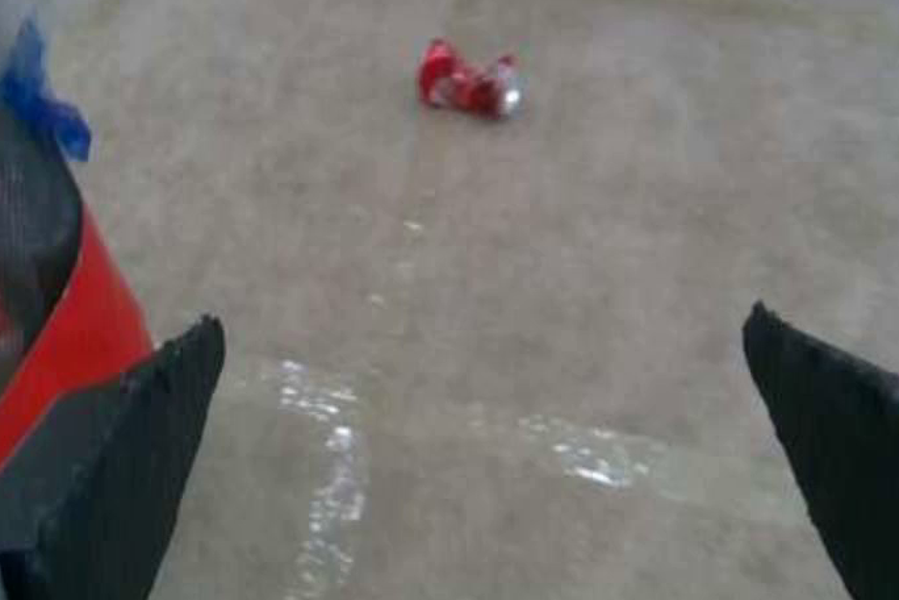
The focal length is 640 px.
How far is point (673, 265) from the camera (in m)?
0.657
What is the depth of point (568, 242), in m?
0.676
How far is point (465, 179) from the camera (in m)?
0.730
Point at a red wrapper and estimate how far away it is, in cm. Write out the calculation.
Pixel: (471, 80)
Endpoints: (419, 68), (521, 94)
Apparent span = √((521 - 419)² + (94 - 68)²) = 105 px
Physical span ≈ 12.5 cm
Distance = focal length × physical span / apparent span = 640 × 12.5 / 105 = 76.2 cm
